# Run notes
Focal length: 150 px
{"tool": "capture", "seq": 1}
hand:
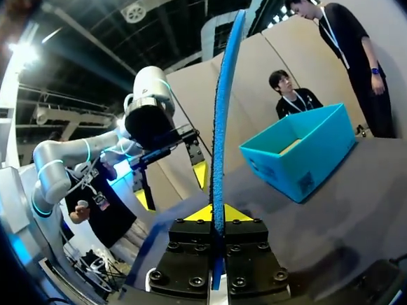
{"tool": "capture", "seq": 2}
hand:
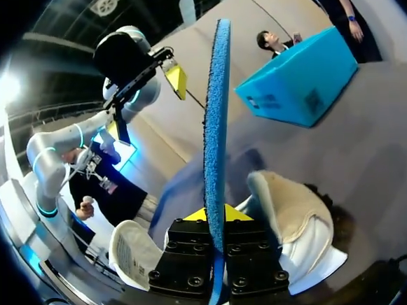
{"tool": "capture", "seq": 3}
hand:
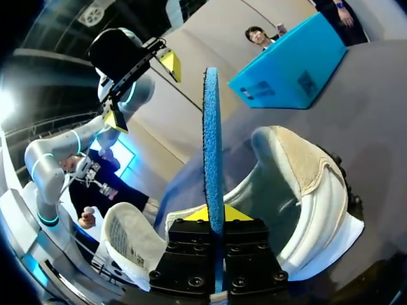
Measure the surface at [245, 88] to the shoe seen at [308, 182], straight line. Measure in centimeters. It's about 45.5 cm.
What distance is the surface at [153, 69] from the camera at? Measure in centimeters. It's about 137.8 cm away.
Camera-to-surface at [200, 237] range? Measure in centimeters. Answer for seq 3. The camera is 7.1 cm from the surface at [200, 237].
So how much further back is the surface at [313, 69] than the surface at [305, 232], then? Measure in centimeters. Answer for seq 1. Close to 104.1 cm.
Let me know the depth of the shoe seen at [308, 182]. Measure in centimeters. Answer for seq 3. The camera is 5.5 cm from the shoe seen at [308, 182].
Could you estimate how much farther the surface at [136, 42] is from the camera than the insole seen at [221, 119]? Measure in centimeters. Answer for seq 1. The surface at [136, 42] sits 318.5 cm further back.
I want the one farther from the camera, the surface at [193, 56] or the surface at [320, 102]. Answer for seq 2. The surface at [193, 56] sits farther back.
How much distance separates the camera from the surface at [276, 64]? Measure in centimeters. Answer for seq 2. Roughly 50.9 cm from the viewpoint.
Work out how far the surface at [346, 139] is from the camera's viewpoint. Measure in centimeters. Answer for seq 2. 14.7 cm from the camera.
